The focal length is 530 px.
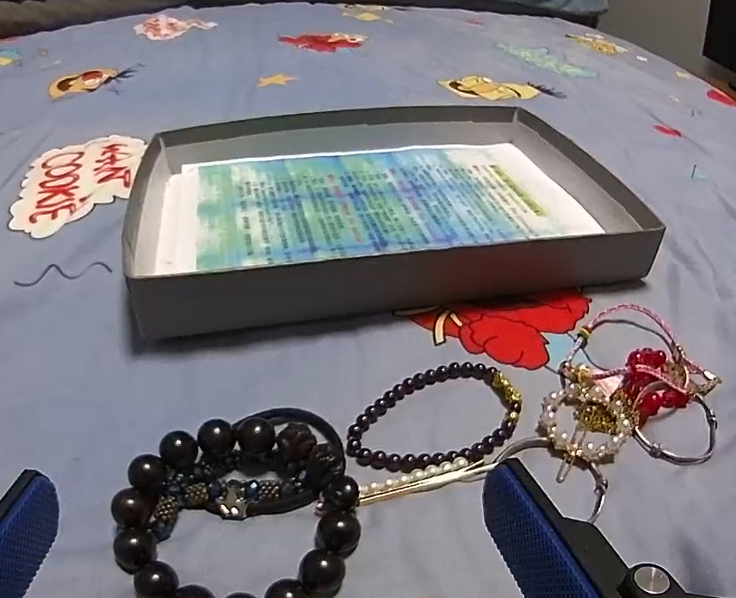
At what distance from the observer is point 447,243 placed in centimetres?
31.3

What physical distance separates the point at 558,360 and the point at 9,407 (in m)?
0.254

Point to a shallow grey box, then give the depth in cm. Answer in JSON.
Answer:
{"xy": [393, 283], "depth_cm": 24.6}

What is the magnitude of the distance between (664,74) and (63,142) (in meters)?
0.947

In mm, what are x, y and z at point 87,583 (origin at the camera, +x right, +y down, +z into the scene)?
(-90, 95, 139)

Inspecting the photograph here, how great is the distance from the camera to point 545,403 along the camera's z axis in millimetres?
216

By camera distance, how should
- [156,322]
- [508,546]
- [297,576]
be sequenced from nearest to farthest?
[508,546], [297,576], [156,322]

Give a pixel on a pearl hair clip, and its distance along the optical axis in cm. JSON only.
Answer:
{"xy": [425, 482], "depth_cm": 18.6}

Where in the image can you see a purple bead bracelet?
[436, 416]

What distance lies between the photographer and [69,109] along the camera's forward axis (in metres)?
0.479

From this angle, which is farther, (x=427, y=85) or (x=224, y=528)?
(x=427, y=85)

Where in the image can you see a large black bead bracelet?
[236,526]

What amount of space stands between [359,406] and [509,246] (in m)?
0.105

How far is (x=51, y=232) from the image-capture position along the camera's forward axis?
0.296 meters

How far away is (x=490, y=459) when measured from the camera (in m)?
0.197

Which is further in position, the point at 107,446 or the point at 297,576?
the point at 107,446

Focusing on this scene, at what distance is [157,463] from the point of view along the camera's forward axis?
0.170m

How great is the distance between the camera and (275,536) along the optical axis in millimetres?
166

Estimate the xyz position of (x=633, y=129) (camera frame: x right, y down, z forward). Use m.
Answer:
(0.304, -0.187, 0.521)

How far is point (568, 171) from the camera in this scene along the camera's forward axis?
36.6 cm

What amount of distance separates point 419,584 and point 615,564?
9.5cm
